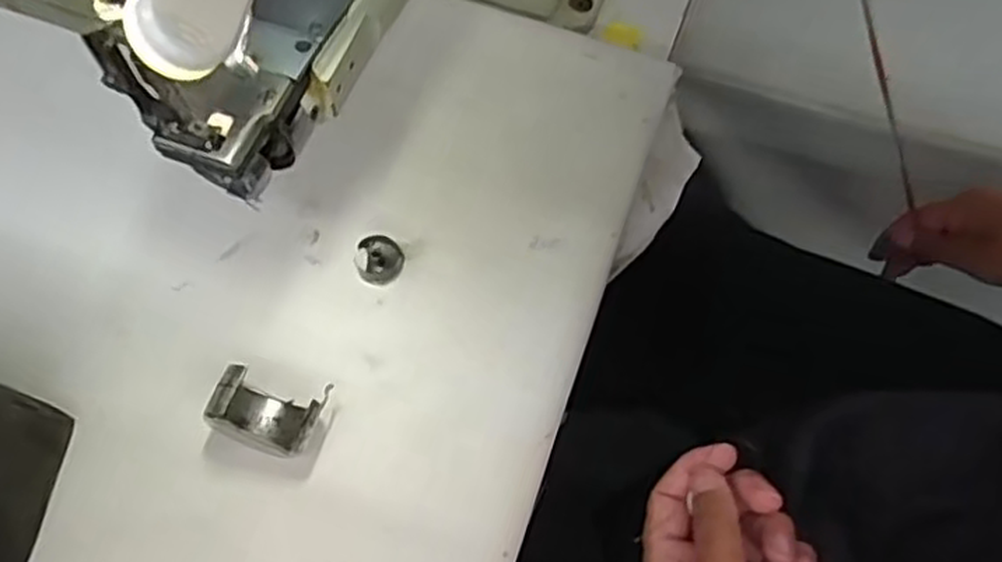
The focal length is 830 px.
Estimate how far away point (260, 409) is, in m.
0.37
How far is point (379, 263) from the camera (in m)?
0.43
